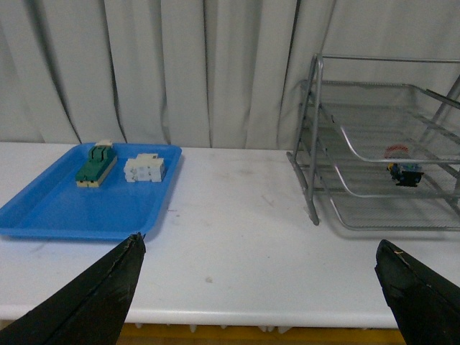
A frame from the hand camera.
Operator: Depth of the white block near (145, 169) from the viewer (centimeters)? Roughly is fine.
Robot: 62 cm
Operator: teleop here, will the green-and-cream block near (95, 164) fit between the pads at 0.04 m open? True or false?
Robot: false
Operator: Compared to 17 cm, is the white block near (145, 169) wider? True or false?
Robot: false
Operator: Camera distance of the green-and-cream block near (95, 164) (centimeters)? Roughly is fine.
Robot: 63 cm
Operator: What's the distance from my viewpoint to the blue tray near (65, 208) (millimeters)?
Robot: 546 mm
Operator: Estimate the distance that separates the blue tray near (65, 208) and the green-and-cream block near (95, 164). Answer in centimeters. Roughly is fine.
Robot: 12 cm
